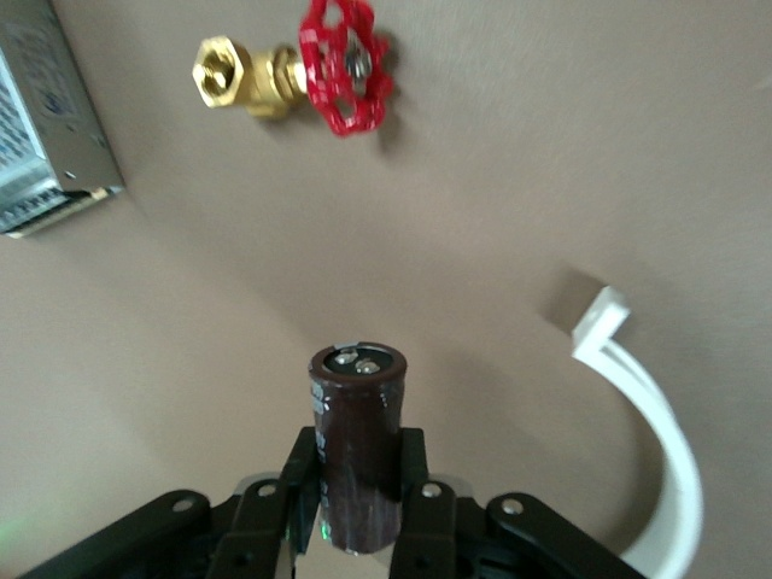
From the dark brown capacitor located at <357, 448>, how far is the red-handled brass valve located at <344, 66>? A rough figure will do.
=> About 13 centimetres
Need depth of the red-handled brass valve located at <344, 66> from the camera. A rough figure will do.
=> About 17 centimetres
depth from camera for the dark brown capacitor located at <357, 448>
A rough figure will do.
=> About 13 centimetres
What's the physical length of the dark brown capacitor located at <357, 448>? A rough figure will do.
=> About 6 centimetres
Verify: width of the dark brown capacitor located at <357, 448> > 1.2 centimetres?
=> Yep
